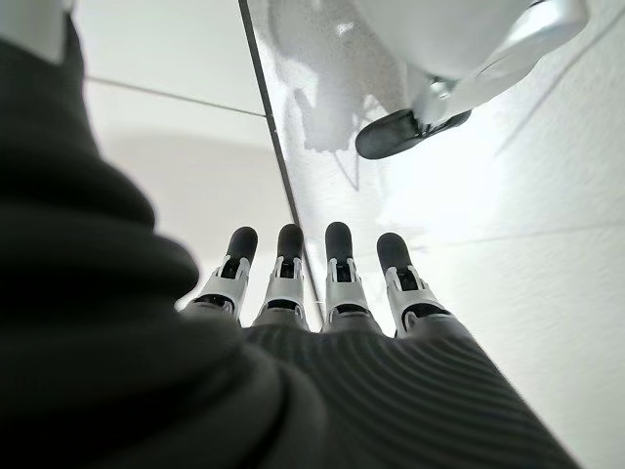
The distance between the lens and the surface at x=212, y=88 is 37.1 cm.
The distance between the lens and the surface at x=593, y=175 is 43.4 cm.
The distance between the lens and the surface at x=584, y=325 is 48.9 cm.
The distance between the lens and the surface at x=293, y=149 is 57.5 cm.
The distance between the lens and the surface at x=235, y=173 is 39.6 cm.
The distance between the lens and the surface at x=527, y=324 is 52.4 cm.
